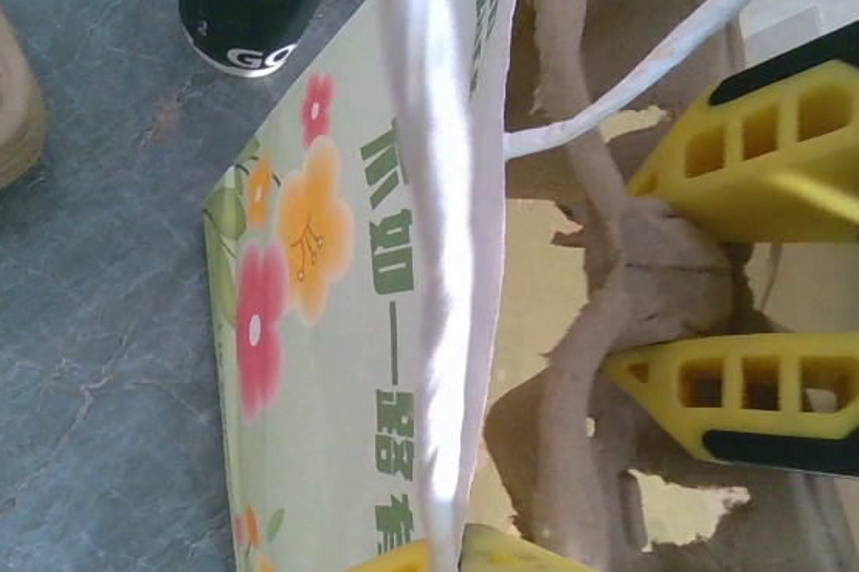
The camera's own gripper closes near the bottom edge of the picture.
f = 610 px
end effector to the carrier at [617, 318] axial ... 4 cm
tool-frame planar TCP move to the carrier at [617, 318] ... right 3 cm, up 2 cm
